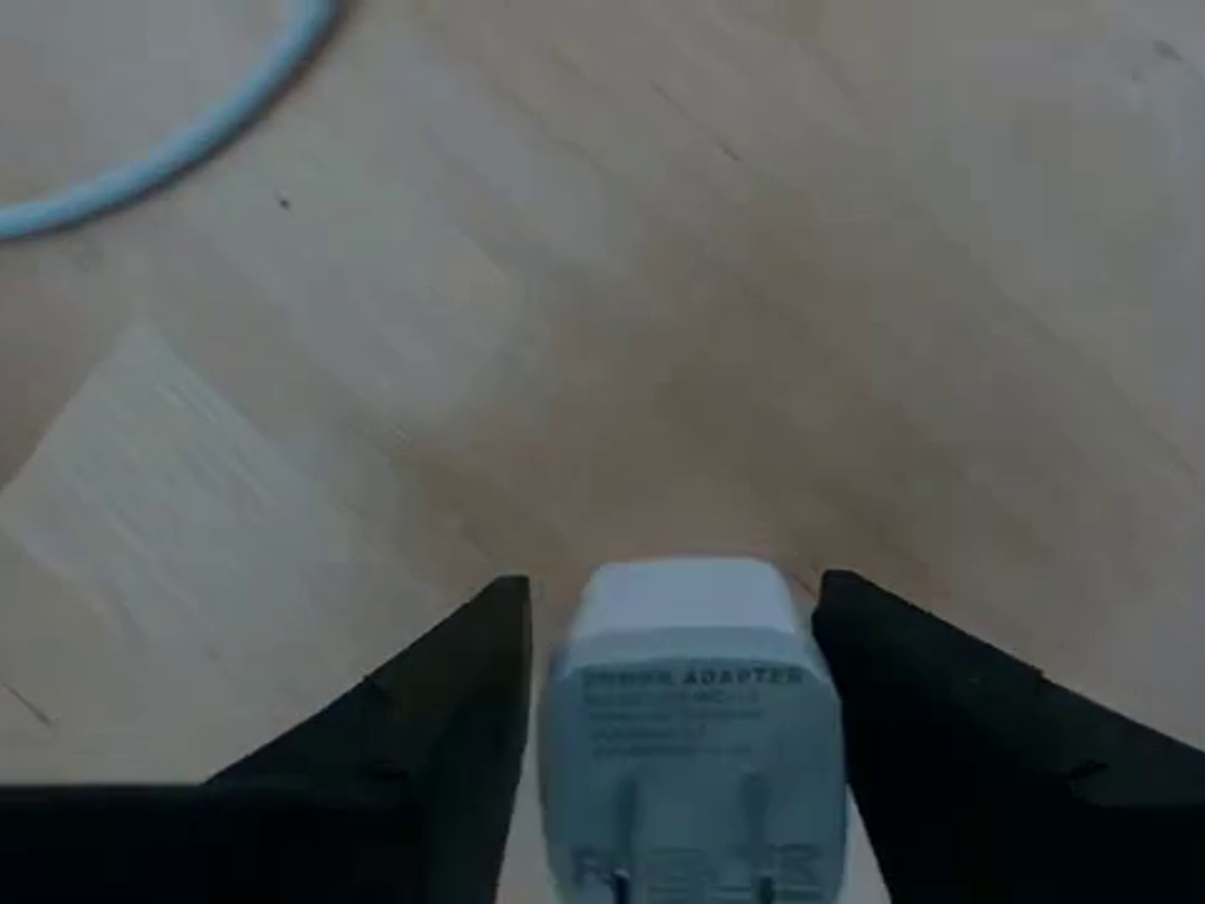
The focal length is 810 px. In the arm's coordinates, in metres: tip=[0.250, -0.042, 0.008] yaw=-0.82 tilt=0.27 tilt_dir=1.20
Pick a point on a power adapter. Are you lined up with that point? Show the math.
Power adapter: at (694, 716)
Where the gripper would land: (672, 589)
Error right in the image ≈ 0.003 m
Error up in the image ≈ -0.004 m
Image right, in the arm's axes = (cos(yaw), sin(yaw)) = (cos(-0.82), sin(-0.82)) = (0.682, -0.731)
Image up, in the arm's axes = (-sin(yaw), cos(yaw)) = (0.731, 0.682)
Move = error right × image right + error up × image up = 0.003 × (0.682, -0.731) + (-0.004) × (0.731, 0.682) = (-0.001, -0.005) m
Goal = tip + move = (0.250, -0.042) + (-0.001, -0.005) = (0.249, -0.047) m
Distance to move = √((-0.001)² + (-0.005)²) = 0.005 m
Lined up (within 0.02 m)? 0.005 < 0.02, so yes
